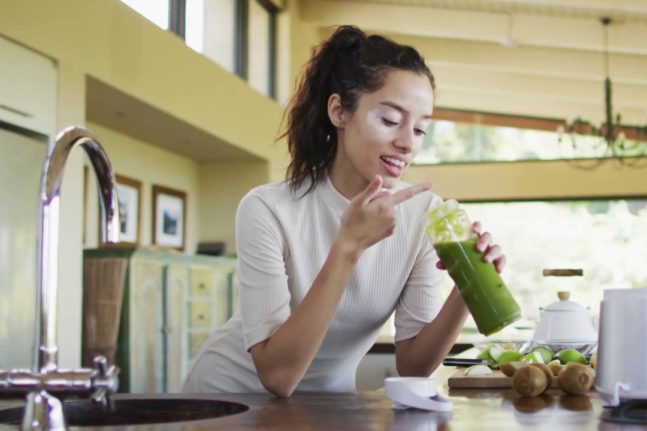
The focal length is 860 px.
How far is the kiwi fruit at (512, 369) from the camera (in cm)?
164.0
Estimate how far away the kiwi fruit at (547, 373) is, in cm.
154.6
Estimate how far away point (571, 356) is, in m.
1.85
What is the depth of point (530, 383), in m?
1.45
